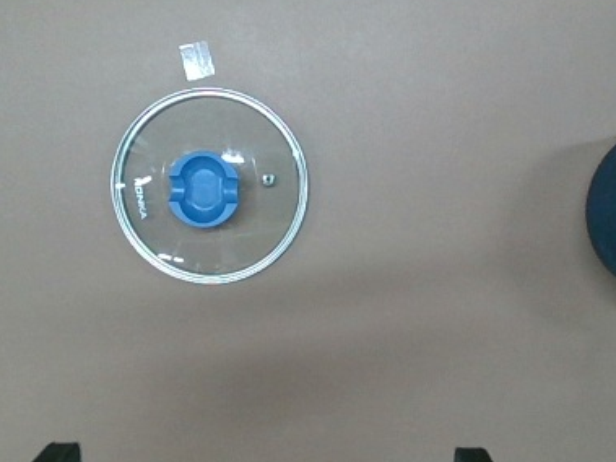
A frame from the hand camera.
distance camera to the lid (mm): 501
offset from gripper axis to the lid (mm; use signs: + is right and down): -70, -63
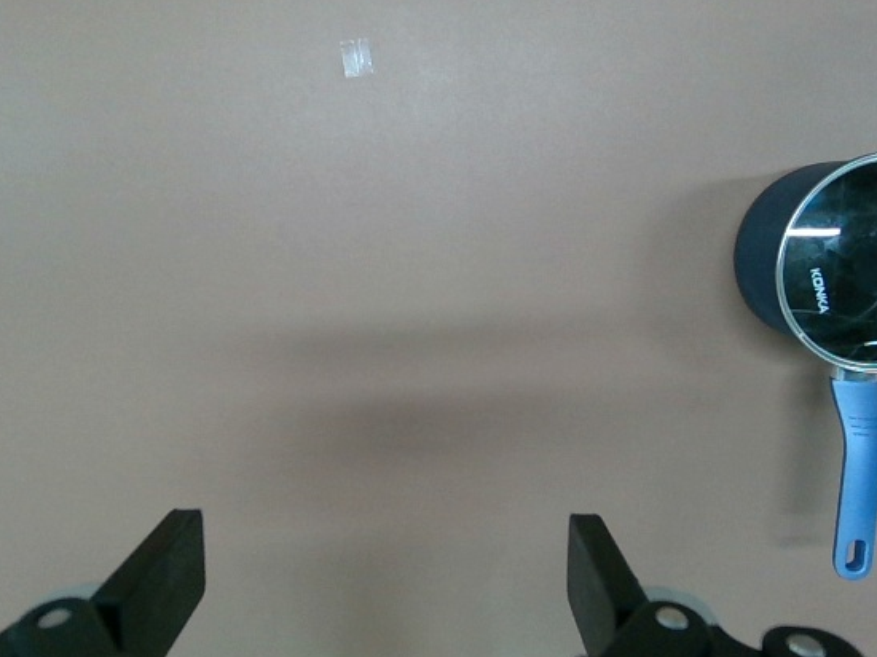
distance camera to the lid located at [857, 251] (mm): 453
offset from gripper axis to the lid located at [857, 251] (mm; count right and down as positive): 328, -66
